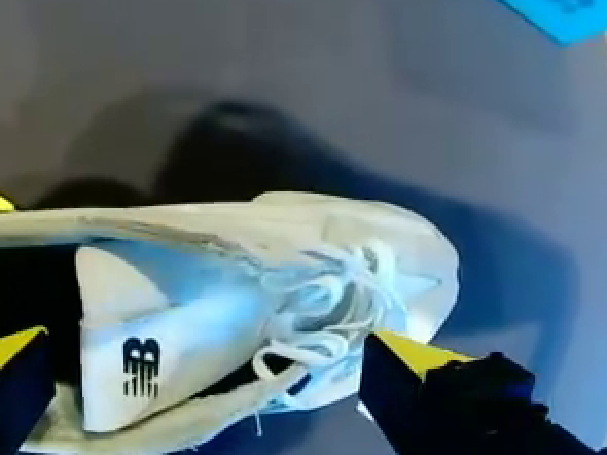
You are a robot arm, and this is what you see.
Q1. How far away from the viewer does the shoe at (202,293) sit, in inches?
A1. 4.7 in

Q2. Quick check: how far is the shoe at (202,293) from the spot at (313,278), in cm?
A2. 3.8 cm

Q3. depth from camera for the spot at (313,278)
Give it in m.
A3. 0.142 m

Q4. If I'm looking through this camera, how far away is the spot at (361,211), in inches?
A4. 7.8 in

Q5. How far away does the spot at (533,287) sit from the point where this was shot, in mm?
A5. 396 mm

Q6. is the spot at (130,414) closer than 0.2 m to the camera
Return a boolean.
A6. true

